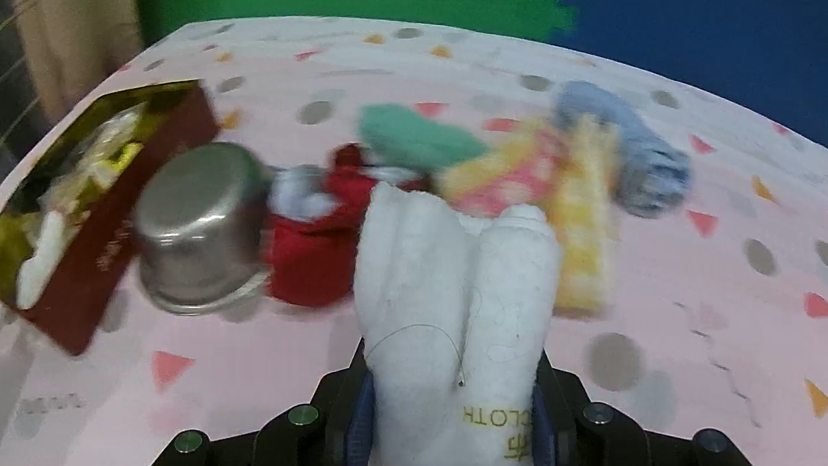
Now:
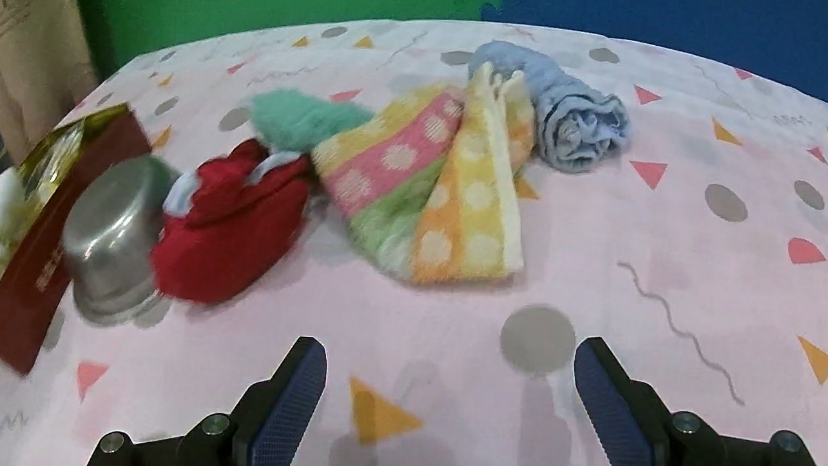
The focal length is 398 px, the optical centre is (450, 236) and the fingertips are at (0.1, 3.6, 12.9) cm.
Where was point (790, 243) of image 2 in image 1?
[807, 298]
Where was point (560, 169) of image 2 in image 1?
[633, 213]
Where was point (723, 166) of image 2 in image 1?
[760, 222]
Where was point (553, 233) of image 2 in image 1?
[627, 271]
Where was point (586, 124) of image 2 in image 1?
[661, 177]
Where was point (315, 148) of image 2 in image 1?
[437, 172]
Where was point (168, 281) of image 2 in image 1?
[276, 285]
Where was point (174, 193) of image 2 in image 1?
[283, 195]
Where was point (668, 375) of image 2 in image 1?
[707, 399]
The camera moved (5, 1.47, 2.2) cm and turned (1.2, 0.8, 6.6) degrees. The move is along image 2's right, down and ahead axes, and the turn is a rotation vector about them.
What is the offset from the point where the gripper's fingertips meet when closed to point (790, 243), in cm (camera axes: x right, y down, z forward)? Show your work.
Same point in image 1: (807, 298)
Lens distortion: too large to triangulate
Depth by eye ≈ 17.9 cm
Right of the camera ≈ 21.1 cm
Down from the camera ≈ 0.5 cm
Offset = (right, down, depth) - fingertips = (21.1, 0.5, 17.9) - (0.1, 3.6, 12.9) = (21.0, -3.1, 5.0) cm
Between the fingers? no
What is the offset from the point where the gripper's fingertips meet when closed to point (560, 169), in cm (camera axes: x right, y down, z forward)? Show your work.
Same point in image 1: (633, 213)
Lens distortion: too large to triangulate
Depth by eye ≈ 22.4 cm
Right of the camera ≈ 6.5 cm
Down from the camera ≈ -3.9 cm
Offset = (right, down, depth) - fingertips = (6.5, -3.9, 22.4) - (0.1, 3.6, 12.9) = (6.4, -7.5, 9.5) cm
Between the fingers? no
